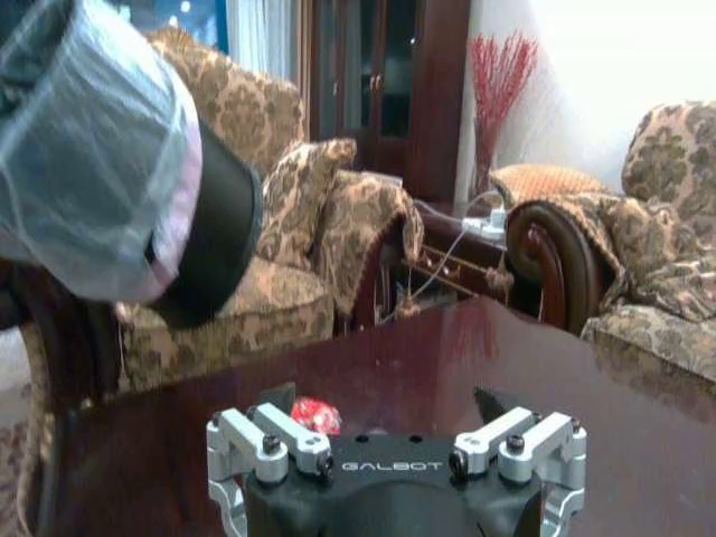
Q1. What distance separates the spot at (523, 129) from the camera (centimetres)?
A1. About 213.6 centimetres from the camera.

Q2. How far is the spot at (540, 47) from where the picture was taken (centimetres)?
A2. About 200.9 centimetres from the camera.

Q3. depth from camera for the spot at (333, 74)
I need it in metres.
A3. Maybe 3.067 metres.

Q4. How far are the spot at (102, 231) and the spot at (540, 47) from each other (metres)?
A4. Roughly 2.267 metres.

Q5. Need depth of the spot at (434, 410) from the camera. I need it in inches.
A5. The spot at (434, 410) sits about 18.6 inches away.

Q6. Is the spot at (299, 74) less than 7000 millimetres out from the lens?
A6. Yes

